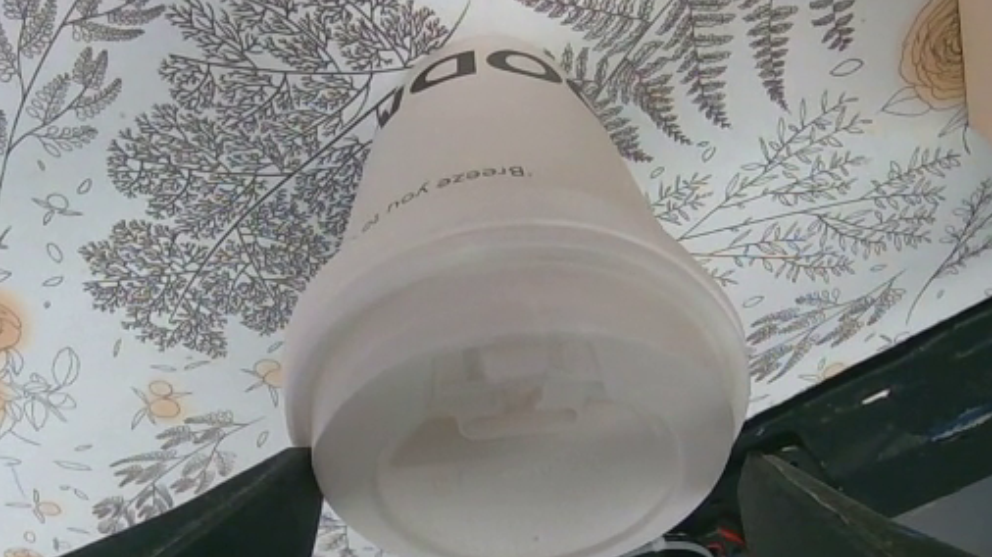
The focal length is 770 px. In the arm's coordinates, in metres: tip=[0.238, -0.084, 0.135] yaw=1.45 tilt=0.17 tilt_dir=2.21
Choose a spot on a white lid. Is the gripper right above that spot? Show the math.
White lid: pixel (520, 397)
Spot straight below the gripper: (530, 468)
Offset right in the image ≈ -0.002 m
Offset up in the image ≈ 0.026 m
Image right, in the arm's axes = (cos(yaw), sin(yaw)) = (cos(1.45), sin(1.45)) = (0.121, 0.993)
Image up, in the arm's axes = (-sin(yaw), cos(yaw)) = (-0.993, 0.121)
Move = offset right * image right + offset up * image up = -0.002 * (0.121, 0.993) + 0.026 * (-0.993, 0.121) = (-0.026, 0.001) m
Target = tip + move = (0.238, -0.084) + (-0.026, 0.001) = (0.212, -0.083) m
Distance to move = sqrt((-0.026)^2 + 0.001^2) = 0.026 m
Lined up (within 0.02 m)? 0.026 >= 0.02, so no
